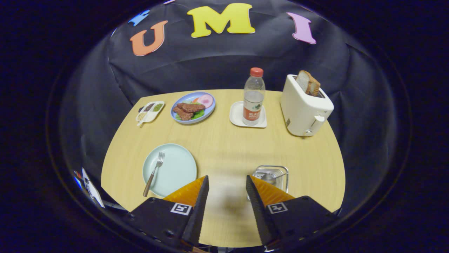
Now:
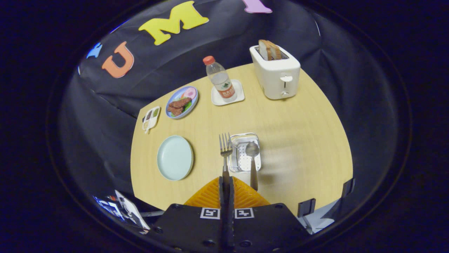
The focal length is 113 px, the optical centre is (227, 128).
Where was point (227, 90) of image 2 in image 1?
[256, 112]
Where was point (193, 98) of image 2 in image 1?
[207, 107]
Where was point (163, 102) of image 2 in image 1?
[170, 99]
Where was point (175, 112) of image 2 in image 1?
[182, 115]
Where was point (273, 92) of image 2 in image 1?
[299, 128]
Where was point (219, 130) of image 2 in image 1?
[231, 153]
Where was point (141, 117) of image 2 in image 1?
[138, 106]
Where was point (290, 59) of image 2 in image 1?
[326, 99]
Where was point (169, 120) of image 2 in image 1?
[172, 122]
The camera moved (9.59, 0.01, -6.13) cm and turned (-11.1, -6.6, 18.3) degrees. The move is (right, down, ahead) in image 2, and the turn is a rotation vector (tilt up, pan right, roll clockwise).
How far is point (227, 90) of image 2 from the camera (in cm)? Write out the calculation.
Match in image 1: (256, 112)
Lens distortion: too large to triangulate
Estimated depth ~ 37.3 cm
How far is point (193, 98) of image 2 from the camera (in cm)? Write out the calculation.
Match in image 1: (207, 107)
Lens distortion: too large to triangulate
Estimated depth ~ 52.9 cm
